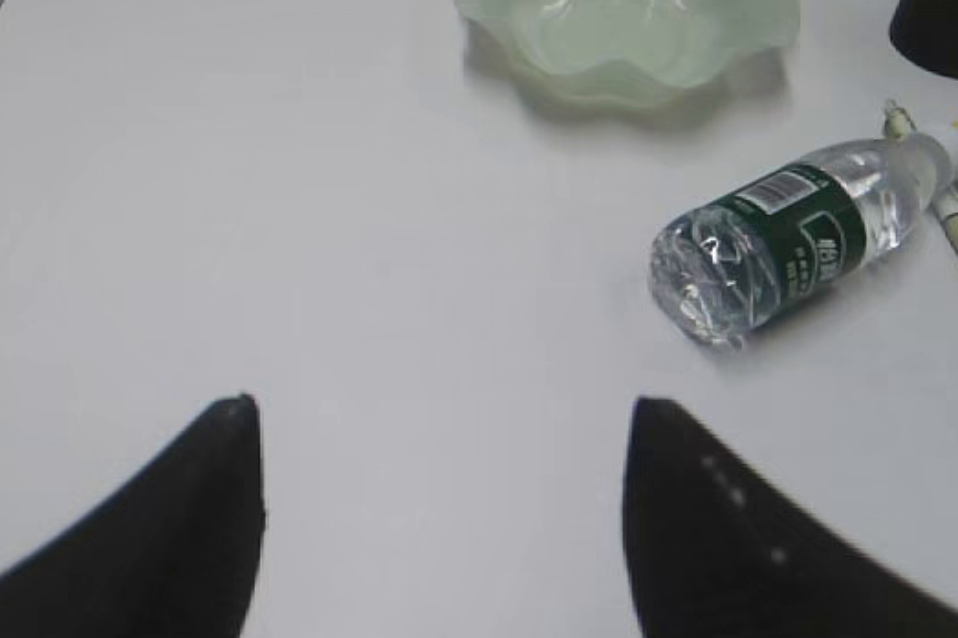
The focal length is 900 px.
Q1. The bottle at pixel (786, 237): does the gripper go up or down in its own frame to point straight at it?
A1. Down

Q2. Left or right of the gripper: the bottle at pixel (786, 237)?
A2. Right

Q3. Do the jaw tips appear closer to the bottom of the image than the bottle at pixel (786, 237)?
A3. Yes

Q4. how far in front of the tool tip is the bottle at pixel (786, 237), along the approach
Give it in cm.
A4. About 27 cm

